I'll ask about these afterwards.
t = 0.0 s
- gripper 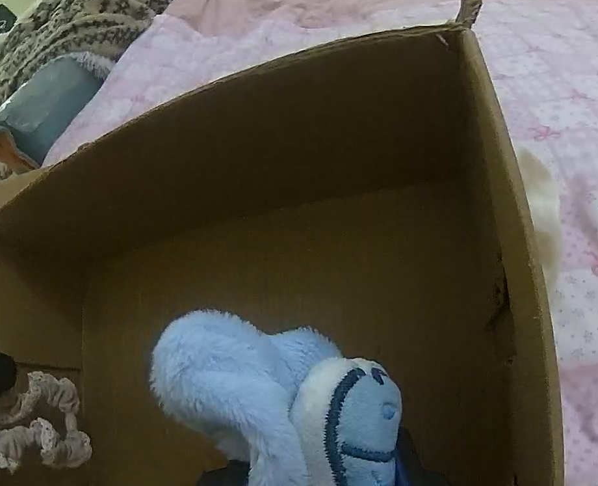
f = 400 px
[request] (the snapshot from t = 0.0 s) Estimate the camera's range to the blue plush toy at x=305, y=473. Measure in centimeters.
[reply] 8
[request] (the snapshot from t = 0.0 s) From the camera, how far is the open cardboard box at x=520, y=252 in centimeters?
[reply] 9
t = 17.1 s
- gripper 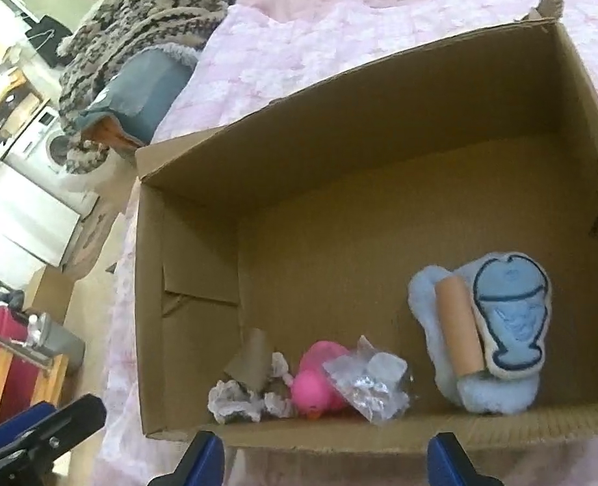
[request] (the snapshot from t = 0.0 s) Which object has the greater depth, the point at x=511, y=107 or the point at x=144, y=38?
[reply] point at x=144, y=38
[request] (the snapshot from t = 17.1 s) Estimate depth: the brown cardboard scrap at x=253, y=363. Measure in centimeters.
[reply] 28
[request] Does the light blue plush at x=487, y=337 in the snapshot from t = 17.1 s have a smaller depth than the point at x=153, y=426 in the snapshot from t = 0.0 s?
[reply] Yes.
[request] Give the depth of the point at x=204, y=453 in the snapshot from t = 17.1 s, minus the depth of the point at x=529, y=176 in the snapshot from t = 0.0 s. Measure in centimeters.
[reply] -11
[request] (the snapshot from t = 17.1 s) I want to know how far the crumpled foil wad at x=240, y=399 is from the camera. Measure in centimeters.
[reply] 27
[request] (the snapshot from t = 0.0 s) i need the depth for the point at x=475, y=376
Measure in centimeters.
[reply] 16
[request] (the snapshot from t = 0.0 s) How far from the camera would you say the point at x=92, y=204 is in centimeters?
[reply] 20
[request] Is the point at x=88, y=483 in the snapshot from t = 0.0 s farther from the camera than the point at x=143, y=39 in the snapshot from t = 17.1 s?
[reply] No.
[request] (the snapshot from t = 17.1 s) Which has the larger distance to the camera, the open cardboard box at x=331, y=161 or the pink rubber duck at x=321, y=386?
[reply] open cardboard box
